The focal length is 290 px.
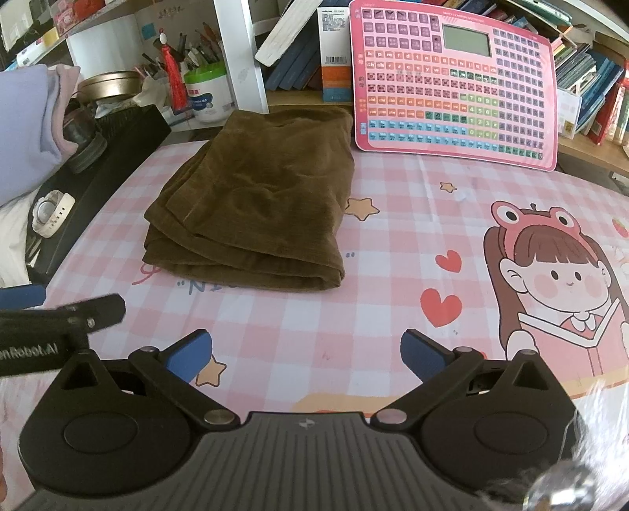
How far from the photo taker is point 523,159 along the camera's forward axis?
0.307m

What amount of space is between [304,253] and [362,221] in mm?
88

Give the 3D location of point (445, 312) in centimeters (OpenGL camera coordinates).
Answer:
(10.7, -3.8, -20.1)

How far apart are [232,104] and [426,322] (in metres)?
0.464

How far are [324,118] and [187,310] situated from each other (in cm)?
25.2

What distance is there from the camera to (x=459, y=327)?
0.629ft

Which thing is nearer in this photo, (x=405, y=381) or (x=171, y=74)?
(x=405, y=381)

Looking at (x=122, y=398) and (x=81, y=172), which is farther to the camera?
(x=81, y=172)

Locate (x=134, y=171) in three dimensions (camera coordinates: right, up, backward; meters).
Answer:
(-0.272, 0.144, -0.399)

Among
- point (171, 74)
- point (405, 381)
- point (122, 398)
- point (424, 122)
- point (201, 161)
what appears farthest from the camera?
point (171, 74)

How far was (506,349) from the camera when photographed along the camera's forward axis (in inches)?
6.81

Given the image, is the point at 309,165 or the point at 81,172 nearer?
the point at 309,165

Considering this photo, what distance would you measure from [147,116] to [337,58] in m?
0.334

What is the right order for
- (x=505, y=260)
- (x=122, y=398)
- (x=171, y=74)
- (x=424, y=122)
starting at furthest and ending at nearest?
(x=171, y=74), (x=424, y=122), (x=505, y=260), (x=122, y=398)

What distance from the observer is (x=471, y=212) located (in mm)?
265

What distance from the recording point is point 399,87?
0.304m

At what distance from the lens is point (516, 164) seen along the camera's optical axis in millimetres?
313

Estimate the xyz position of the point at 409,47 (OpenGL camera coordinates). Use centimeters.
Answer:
(13.2, 26.8, -27.7)

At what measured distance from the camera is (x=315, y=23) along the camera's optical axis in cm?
30.6

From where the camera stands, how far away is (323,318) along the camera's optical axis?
21.1 centimetres

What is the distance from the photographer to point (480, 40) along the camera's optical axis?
0.250m

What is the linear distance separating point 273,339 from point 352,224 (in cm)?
13.0

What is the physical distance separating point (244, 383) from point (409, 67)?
381mm
